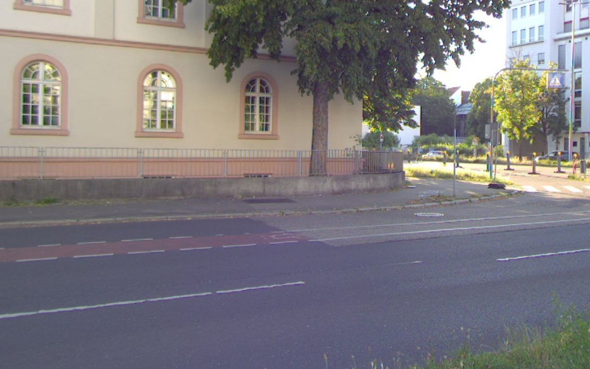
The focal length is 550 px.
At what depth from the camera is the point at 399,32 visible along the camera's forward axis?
17.1 metres

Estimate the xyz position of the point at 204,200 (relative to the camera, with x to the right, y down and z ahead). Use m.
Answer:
(-2.35, 0.37, 15.27)

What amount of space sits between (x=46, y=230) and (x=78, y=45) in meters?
9.87

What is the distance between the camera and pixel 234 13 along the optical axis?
51.9ft

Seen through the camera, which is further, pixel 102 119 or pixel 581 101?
pixel 581 101

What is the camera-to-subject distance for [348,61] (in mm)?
16362

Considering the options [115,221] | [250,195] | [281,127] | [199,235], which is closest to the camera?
[199,235]

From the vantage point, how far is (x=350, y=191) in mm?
18152

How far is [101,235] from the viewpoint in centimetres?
1020

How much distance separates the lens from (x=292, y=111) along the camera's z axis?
2175cm

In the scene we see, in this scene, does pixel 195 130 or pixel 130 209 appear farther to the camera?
pixel 195 130

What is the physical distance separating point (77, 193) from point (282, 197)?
5330 millimetres

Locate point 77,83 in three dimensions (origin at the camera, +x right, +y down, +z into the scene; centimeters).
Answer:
(-700, -321, 1916)

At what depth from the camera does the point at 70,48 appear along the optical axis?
62.3 ft

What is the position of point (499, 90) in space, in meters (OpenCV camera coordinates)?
(20.14, -8.86, 51.61)

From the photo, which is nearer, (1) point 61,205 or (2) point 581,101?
(1) point 61,205

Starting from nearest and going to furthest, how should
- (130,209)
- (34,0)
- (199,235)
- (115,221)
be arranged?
(199,235) → (115,221) → (130,209) → (34,0)

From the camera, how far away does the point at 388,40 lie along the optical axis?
17.2m

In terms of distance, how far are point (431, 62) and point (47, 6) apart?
12.5m

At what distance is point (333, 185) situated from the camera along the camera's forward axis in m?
18.2

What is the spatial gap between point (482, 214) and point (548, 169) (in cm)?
2618

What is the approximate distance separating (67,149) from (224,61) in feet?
19.0

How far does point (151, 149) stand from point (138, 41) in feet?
11.8
